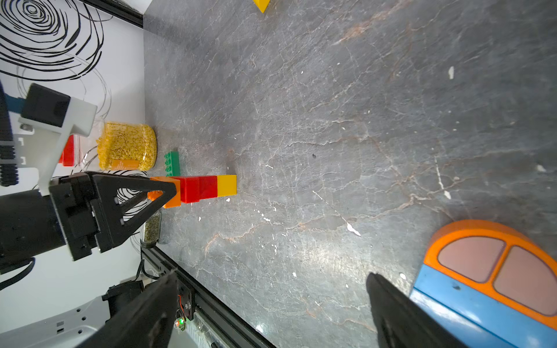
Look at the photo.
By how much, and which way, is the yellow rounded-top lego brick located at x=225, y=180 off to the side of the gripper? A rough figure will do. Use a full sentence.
The left/right displacement of the yellow rounded-top lego brick located at x=225, y=180 relative to the tool tip is 8 cm left.
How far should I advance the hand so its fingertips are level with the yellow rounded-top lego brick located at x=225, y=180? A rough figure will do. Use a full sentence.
Ignoring sideways offset, the yellow rounded-top lego brick located at x=225, y=180 is ahead of the fingertips along the tool axis by 21 cm.
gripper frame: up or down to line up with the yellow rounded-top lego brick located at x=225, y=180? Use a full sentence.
In gripper coordinates, the vertical direction toward the yellow rounded-top lego brick located at x=225, y=180 is down.
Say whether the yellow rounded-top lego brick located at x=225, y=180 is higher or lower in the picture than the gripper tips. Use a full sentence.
The yellow rounded-top lego brick located at x=225, y=180 is higher in the picture.
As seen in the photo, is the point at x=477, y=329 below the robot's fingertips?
Yes.
